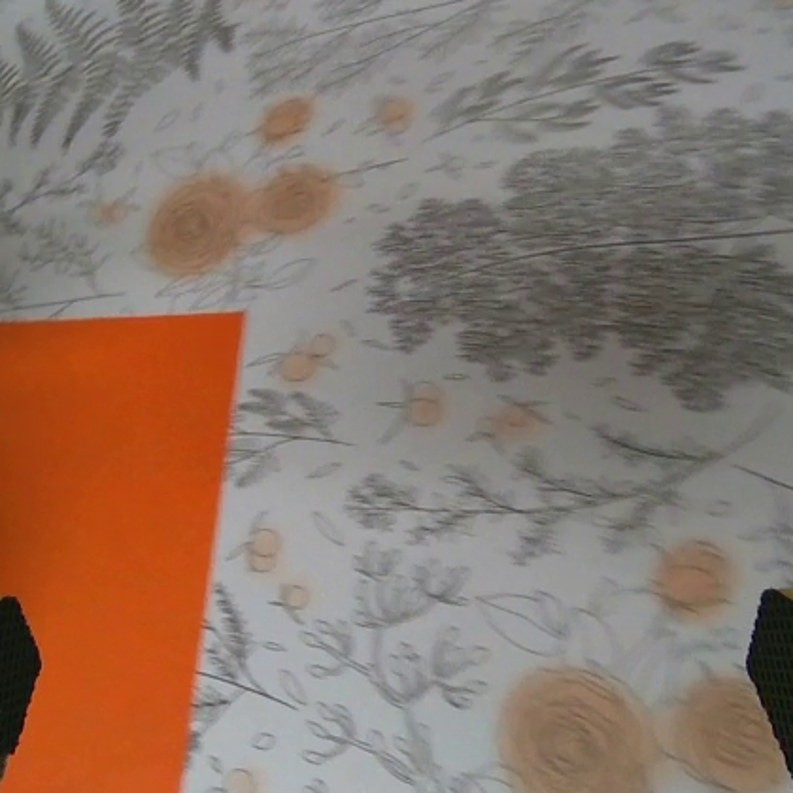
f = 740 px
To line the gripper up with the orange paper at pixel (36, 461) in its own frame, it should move 12.9 cm left and 8.2 cm down.
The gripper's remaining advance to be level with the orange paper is 16.0 cm.
